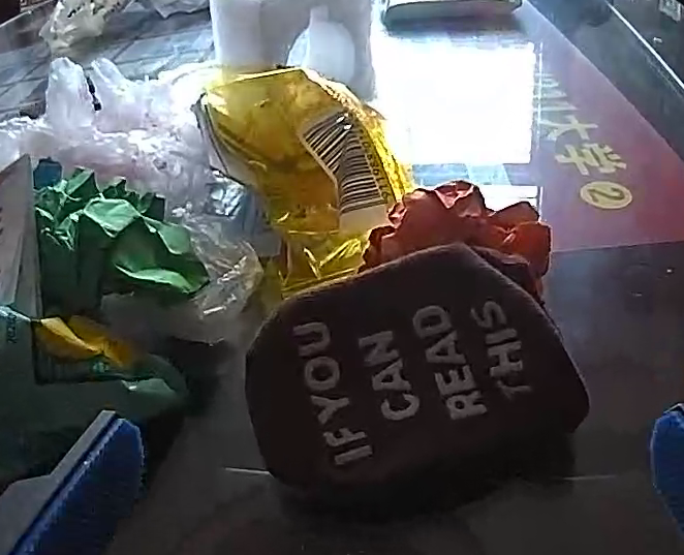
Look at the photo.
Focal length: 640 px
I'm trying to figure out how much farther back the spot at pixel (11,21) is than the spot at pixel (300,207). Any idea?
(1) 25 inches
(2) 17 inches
1
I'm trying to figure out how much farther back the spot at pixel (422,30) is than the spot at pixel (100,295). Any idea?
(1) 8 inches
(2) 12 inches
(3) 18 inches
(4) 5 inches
2
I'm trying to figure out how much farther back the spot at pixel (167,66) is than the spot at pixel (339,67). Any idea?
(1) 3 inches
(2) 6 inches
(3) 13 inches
2
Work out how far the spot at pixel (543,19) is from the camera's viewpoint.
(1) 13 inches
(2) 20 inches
2
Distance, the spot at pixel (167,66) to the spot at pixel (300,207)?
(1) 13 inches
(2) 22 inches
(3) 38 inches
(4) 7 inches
1
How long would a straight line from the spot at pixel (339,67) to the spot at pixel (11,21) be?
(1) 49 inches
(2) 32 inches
2
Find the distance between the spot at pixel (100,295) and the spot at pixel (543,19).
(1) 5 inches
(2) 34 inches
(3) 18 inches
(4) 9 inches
3
